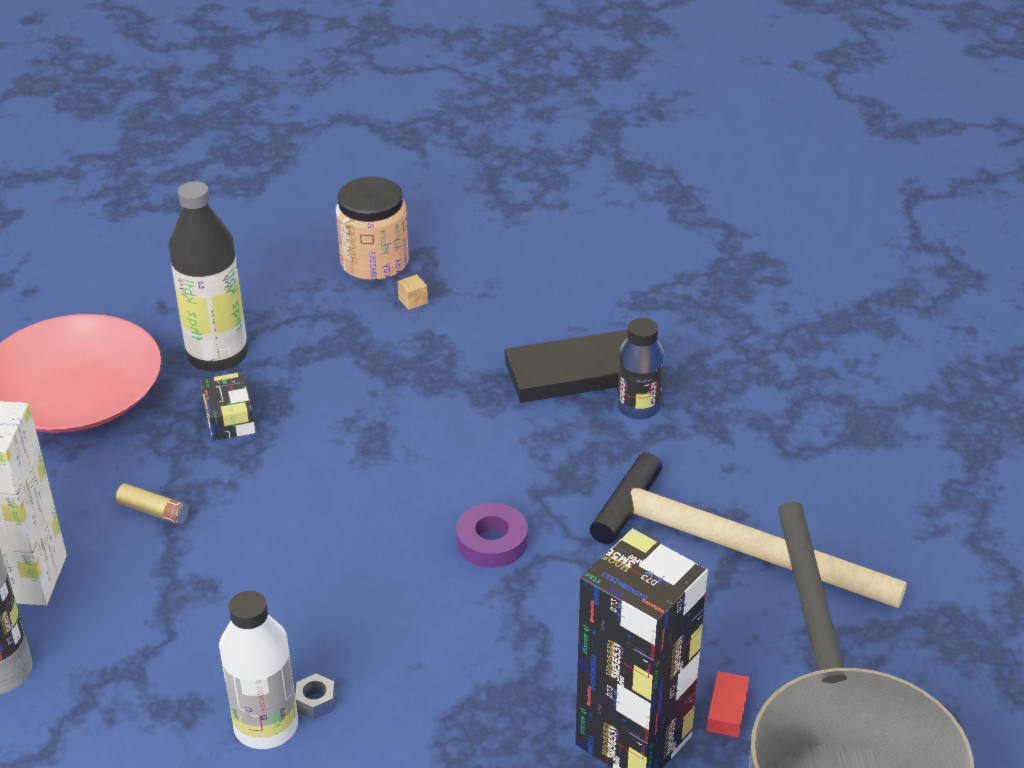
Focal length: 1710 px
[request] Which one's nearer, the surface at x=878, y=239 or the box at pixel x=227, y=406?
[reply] The box at pixel x=227, y=406
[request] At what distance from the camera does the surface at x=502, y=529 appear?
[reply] 1.64 m
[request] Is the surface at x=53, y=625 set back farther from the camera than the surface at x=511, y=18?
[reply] Nope
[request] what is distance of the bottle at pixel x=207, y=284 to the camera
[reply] 1.75 m
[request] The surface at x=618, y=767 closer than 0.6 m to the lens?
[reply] Nope
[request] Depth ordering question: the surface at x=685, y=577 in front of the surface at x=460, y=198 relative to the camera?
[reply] Yep
